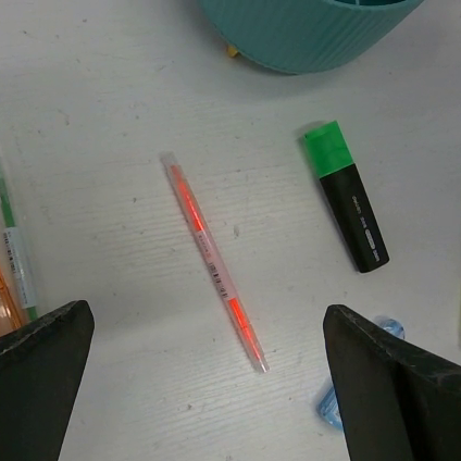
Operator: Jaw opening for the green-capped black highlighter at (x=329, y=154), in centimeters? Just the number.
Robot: 2.6
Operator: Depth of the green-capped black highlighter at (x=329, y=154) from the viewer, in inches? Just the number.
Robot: 11.3
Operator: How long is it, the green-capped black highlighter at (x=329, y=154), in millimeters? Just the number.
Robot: 103
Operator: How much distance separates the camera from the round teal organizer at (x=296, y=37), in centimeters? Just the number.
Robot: 23.3
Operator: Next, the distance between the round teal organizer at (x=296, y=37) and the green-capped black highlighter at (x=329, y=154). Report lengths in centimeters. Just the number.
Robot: 8.0
